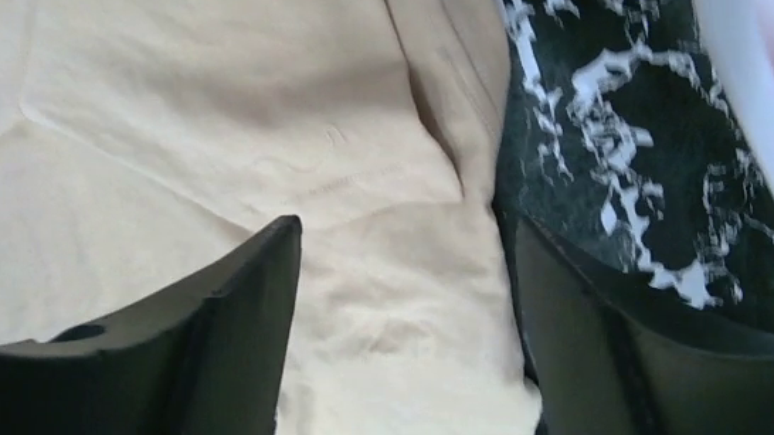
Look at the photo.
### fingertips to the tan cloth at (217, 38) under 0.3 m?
yes

